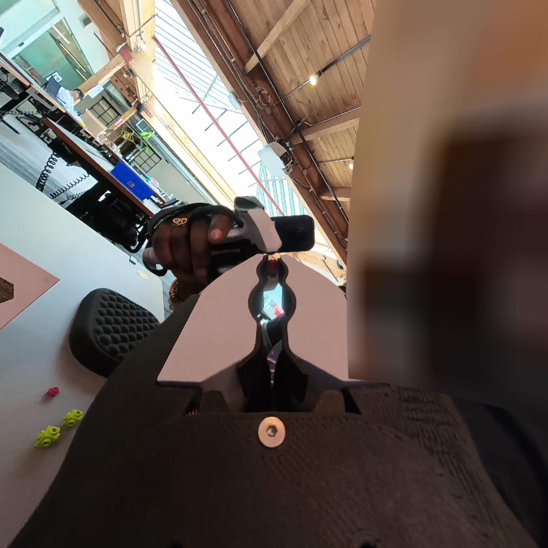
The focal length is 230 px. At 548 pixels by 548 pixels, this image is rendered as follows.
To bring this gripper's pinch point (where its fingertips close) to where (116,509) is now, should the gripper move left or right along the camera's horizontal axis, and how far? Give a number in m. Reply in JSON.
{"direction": "left", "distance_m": 0.026}

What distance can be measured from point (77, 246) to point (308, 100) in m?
4.020

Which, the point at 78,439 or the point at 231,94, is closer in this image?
the point at 78,439

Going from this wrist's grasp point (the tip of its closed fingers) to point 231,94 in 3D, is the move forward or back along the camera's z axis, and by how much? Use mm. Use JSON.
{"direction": "forward", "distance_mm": 3590}

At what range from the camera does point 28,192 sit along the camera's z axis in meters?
0.487

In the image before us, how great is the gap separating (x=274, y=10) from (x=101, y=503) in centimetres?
422.2

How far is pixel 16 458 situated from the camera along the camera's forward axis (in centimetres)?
14.9

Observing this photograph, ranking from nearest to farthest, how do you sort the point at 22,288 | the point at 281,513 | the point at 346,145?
the point at 281,513 → the point at 22,288 → the point at 346,145

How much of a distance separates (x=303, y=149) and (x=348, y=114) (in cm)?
120.8

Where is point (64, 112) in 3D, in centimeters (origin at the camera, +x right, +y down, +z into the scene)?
(-343.0, -264.8, 377.2)

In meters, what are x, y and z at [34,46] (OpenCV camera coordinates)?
(-4.453, -4.215, 4.268)

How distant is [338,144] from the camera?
3.597 meters

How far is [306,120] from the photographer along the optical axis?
12.299ft

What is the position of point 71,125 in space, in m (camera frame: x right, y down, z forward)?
(-3.596, -2.639, 4.077)

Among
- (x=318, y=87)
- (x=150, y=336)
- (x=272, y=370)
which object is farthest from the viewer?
(x=318, y=87)

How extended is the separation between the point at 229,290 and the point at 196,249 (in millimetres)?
116

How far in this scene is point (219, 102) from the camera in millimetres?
4671

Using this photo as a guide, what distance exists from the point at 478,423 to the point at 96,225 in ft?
7.685

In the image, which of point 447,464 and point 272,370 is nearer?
point 447,464

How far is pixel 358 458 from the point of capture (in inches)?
1.79

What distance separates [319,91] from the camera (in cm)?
317.9

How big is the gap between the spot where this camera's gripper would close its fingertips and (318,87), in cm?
397.6

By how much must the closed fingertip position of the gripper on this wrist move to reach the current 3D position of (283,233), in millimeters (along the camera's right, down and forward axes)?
(13, -40, 139)

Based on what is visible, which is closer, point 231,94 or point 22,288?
point 22,288

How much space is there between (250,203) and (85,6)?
7.921 m

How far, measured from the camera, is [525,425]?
0.558 ft

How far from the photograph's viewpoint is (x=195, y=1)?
305.6cm
